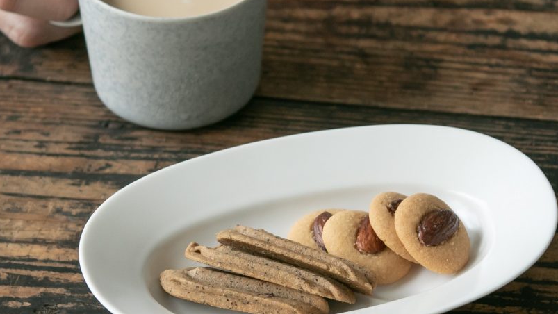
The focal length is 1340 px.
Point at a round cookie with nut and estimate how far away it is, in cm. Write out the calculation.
Pixel: (363, 246)
Opposite edges: (327, 219), (401, 277)
Span in pixels = √((401 − 327)² + (277 − 219)²) = 94 px
Physical span ≈ 4.2 cm
Distance = focal length × physical span / span in pixels = 1340 × 4.2 / 94 = 59.9 cm
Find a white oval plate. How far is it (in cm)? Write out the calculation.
Pixel: (297, 192)
Opposite edges: (82, 255), (552, 195)
Span in pixels = √((552 − 82)² + (255 − 195)²) = 474 px
Physical span ≈ 22.1 cm
Distance = focal length × physical span / span in pixels = 1340 × 22.1 / 474 = 62.5 cm
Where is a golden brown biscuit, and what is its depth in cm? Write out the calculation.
Pixel: (270, 271)
Opposite edges: (185, 249), (353, 294)
Span in pixels = √((353 − 185)² + (294 − 249)²) = 174 px
Physical span ≈ 7.6 cm
Distance = focal length × physical span / span in pixels = 1340 × 7.6 / 174 = 58.5 cm
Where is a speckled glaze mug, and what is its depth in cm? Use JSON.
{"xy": [169, 46], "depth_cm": 66.0}
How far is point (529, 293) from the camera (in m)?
0.62
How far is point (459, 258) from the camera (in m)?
0.60
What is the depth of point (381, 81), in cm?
74.2
